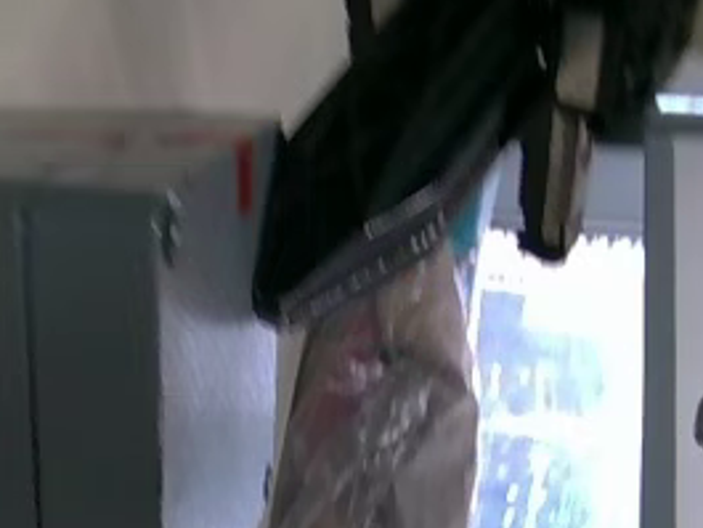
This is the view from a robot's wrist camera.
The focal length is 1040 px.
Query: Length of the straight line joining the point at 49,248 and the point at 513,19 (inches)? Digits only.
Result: 4
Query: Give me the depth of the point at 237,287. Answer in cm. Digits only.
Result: 14
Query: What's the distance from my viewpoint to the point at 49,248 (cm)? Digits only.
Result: 11
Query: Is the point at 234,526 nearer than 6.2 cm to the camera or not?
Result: No
